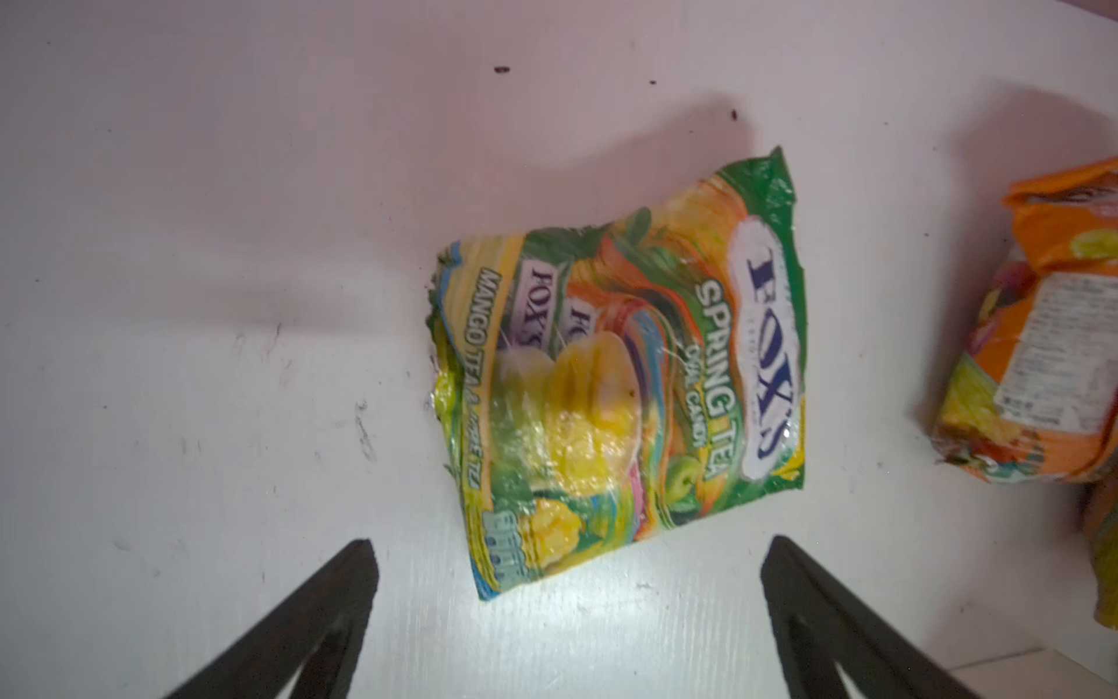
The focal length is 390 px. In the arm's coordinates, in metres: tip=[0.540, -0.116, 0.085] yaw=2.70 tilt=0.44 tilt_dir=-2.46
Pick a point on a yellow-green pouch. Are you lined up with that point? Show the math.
Yellow-green pouch: pixel (618, 376)
Spot straight below the gripper: (538, 503)
Offset right in the image ≈ 0.025 m
Offset up in the image ≈ 0.039 m
Image right, in the arm's axes = (cos(yaw), sin(yaw)) = (cos(2.70), sin(2.70)) = (-0.904, 0.427)
Image up, in the arm's axes = (-sin(yaw), cos(yaw)) = (-0.427, -0.904)
Move = offset right · image right + offset up · image up = 0.025 · (-0.904, 0.427) + 0.039 · (-0.427, -0.904) = (-0.039, -0.025) m
Goal = tip + move = (0.540, -0.116) + (-0.039, -0.025) = (0.501, -0.141) m
Distance to move = √((-0.039)² + (-0.025)²) = 0.046 m
Lined up (within 0.02 m)? 0.046 ≥ 0.02, so no
